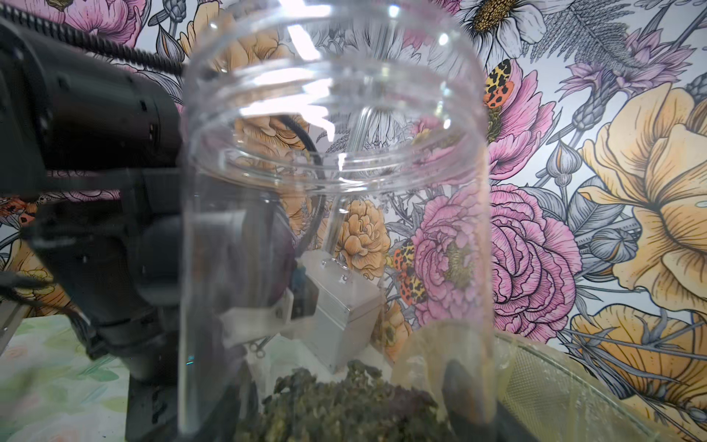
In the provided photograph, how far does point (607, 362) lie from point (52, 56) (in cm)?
66.1

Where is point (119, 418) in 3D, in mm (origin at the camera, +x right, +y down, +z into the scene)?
(-336, 258, 365)

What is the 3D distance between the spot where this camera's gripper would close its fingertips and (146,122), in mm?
172

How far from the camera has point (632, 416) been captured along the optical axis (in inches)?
10.69

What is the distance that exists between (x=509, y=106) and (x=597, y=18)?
159mm

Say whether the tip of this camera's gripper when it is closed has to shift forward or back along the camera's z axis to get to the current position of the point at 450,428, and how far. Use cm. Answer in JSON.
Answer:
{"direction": "back", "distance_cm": 1.8}

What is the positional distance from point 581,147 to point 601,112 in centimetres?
5.3

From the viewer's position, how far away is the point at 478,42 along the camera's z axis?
0.57 metres

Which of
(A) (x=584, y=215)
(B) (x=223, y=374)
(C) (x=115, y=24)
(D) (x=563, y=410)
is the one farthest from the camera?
(C) (x=115, y=24)

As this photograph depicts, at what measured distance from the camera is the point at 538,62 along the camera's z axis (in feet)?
1.57

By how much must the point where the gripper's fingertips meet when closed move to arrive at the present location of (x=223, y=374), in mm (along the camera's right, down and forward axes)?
(-89, 44, 81)

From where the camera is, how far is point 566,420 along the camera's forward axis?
31.1 cm

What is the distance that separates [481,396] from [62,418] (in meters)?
0.58

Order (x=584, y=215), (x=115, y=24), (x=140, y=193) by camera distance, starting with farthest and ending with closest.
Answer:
(x=115, y=24), (x=584, y=215), (x=140, y=193)

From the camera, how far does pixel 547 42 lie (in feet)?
1.54

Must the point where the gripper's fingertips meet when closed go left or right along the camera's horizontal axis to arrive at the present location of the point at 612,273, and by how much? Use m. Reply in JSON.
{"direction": "right", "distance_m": 0.416}

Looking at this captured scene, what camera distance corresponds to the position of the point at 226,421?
7.6cm

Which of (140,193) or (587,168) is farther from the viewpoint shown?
(587,168)

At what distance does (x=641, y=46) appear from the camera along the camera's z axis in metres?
0.38

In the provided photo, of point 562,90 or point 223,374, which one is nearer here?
point 223,374

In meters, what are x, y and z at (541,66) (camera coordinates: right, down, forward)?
(0.373, -0.295, 0.474)

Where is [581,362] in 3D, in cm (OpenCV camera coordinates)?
(38.7, 20.0, 40.6)

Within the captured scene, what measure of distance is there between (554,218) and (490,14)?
44.9 centimetres

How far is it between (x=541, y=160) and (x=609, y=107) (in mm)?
108

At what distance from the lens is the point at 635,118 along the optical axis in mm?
379

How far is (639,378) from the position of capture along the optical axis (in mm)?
359

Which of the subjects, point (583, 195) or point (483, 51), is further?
point (483, 51)
